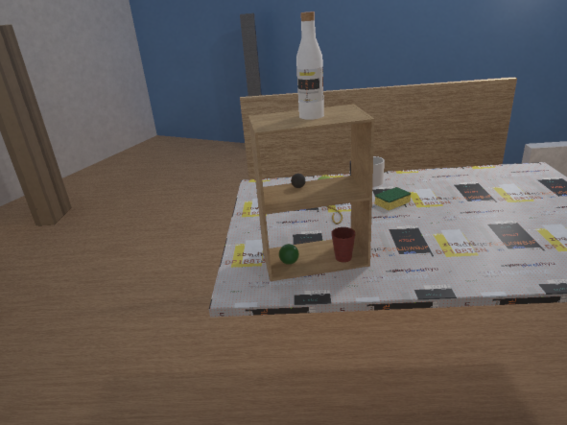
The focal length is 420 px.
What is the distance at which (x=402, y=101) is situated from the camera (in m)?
1.941

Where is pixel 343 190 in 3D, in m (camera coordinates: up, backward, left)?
(0.058, -1.115, -0.158)

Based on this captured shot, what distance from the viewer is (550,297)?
1.023 meters

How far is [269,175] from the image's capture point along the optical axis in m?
2.117

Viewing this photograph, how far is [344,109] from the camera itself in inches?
41.82

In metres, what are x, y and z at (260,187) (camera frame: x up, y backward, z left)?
(0.059, -1.003, 0.054)

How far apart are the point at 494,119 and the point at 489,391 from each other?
1192 mm

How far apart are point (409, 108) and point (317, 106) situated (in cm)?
110.8

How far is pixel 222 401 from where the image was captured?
181.0 centimetres

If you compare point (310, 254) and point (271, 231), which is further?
point (271, 231)

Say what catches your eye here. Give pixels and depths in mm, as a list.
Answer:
- bottle [310, 71]: 955 mm
- cup [342, 245]: 1141 mm
- sponge [392, 199]: 1430 mm
- ball [289, 253]: 1150 mm

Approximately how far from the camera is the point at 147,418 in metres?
1.758

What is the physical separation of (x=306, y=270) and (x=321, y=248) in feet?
0.368

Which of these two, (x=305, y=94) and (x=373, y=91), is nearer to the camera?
(x=305, y=94)

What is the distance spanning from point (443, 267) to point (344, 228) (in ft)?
0.909

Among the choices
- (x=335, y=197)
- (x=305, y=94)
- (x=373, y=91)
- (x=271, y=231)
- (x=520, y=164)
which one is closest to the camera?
(x=305, y=94)

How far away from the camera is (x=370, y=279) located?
3.641ft

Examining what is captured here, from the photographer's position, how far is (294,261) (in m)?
1.161
